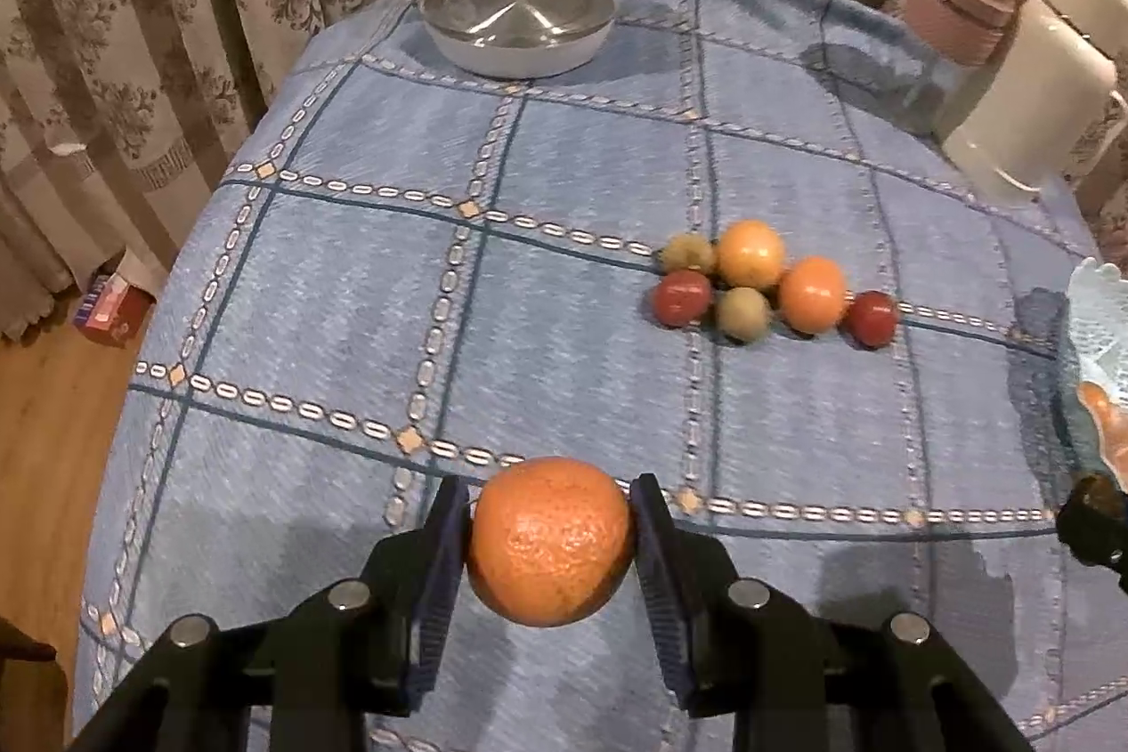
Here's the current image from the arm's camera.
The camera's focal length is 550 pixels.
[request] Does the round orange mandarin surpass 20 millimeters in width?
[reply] yes
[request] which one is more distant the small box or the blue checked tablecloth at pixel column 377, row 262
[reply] small box
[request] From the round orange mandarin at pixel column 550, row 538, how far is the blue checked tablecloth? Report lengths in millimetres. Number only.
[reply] 210
